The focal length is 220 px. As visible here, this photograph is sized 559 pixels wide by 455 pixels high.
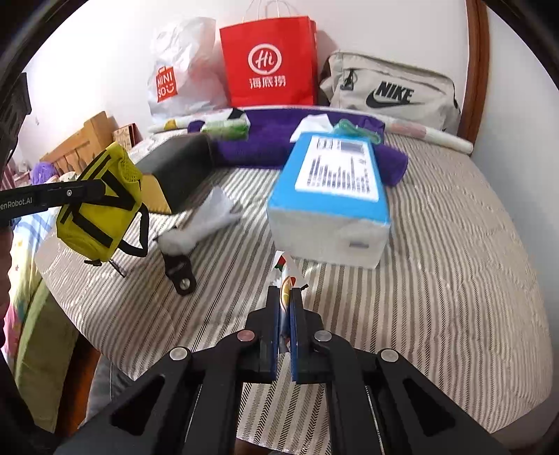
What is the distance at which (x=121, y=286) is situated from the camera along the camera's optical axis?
175 mm

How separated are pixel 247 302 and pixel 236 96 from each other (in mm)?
554

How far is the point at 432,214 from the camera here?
224 millimetres

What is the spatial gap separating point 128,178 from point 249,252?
0.457 ft

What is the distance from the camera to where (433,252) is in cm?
18.2

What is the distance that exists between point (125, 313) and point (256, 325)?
0.526 feet

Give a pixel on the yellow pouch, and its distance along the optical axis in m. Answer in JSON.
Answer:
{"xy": [102, 207], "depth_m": 0.146}

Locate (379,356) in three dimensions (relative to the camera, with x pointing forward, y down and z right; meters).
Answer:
(0.061, 0.040, 0.033)

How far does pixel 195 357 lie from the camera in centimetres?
6.4

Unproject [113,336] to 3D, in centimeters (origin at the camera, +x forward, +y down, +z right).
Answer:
(13.7, 9.1, -15.8)

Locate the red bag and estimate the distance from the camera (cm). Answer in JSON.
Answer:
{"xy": [268, 59], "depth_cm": 38.9}

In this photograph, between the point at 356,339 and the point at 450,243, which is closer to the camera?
the point at 356,339

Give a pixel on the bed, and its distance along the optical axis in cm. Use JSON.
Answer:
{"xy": [436, 279], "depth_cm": 16.2}

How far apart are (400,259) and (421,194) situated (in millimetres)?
134

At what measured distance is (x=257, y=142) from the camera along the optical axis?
0.28 m

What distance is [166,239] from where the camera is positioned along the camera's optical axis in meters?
0.19

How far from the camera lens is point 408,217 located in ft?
0.72

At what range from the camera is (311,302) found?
0.528ft

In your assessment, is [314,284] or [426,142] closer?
[314,284]

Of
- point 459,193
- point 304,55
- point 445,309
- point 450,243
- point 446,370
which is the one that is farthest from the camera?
point 304,55
